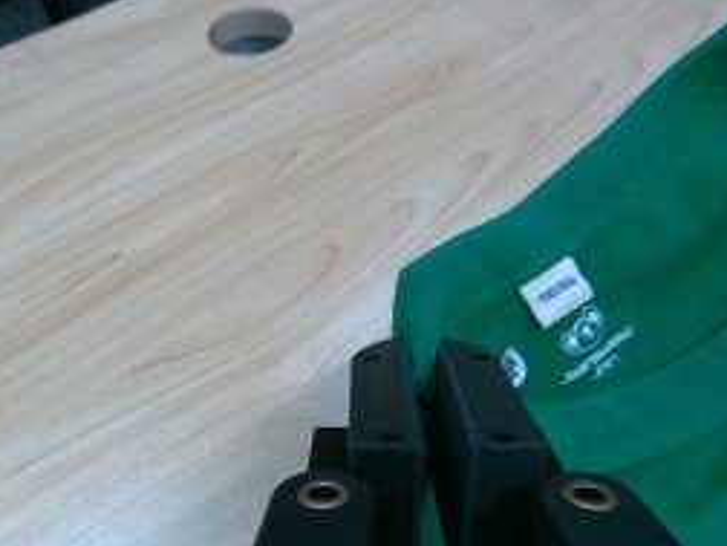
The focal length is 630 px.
The estimated depth of the small white label at pixel 558,290 from the camera is 15 centimetres.
